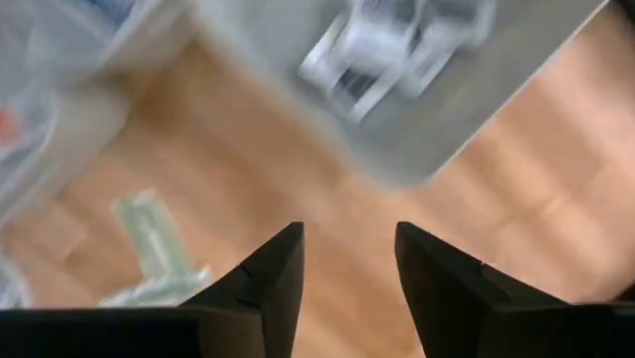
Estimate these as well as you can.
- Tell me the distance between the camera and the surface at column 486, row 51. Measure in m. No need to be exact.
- about 0.20 m
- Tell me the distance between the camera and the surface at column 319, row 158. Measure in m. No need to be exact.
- about 0.23 m
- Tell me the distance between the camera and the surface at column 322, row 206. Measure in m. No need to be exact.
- about 0.24 m
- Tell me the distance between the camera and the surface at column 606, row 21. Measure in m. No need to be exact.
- about 0.21 m
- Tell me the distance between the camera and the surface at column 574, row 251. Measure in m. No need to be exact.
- about 0.26 m
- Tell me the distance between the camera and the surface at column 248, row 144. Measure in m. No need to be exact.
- about 0.23 m
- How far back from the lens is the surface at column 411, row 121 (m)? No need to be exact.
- about 0.22 m
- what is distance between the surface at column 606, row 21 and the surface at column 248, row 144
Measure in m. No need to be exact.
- about 0.25 m
